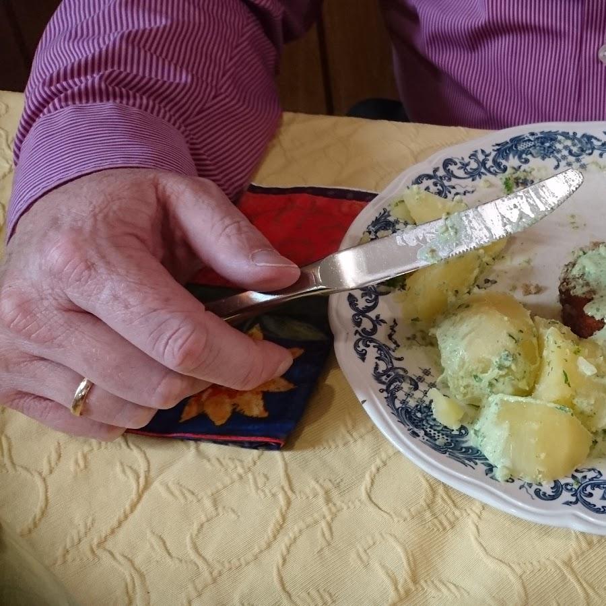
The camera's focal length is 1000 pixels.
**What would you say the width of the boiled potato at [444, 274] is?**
Probably around 4 cm.

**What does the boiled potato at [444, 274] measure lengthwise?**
I make the boiled potato at [444, 274] about 6 cm.

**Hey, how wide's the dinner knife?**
About 2 cm.

